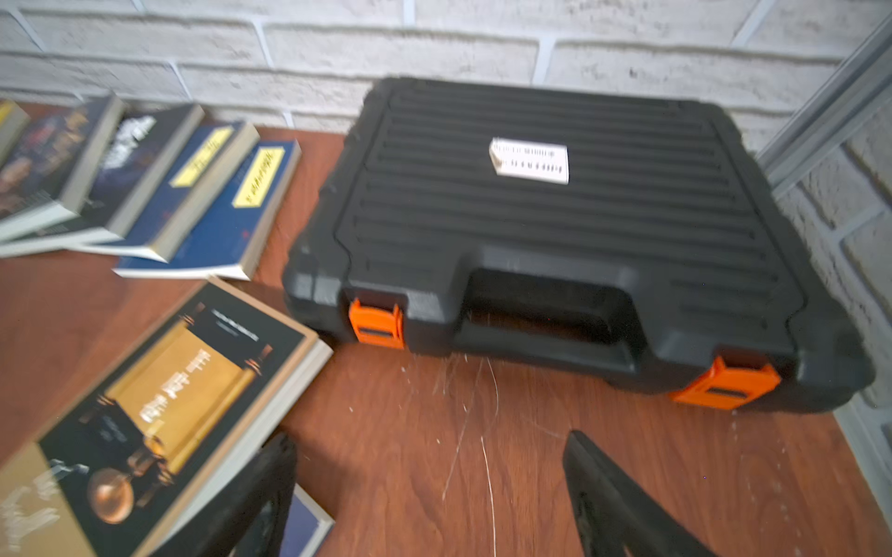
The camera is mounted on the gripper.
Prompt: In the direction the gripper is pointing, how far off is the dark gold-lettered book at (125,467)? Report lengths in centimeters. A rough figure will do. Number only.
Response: 6

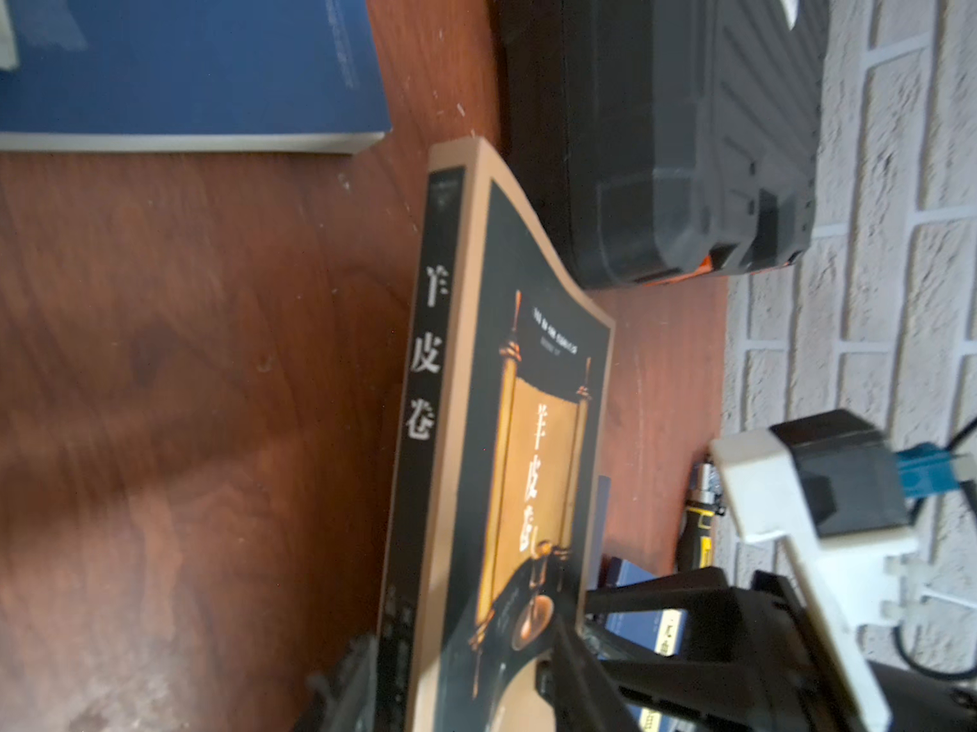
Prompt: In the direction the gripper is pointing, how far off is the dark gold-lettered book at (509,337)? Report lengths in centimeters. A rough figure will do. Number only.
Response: 4

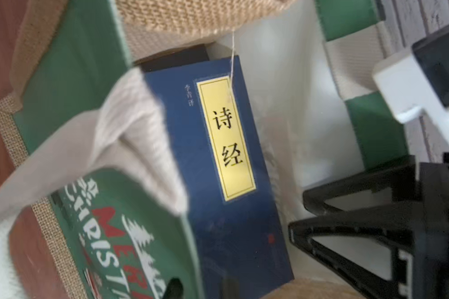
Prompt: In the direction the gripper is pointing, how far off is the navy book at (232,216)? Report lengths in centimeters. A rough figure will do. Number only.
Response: 13

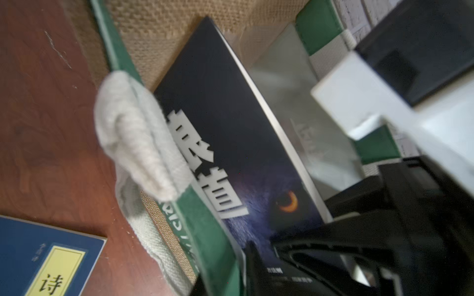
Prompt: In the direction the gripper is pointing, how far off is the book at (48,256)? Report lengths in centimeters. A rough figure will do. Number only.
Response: 5

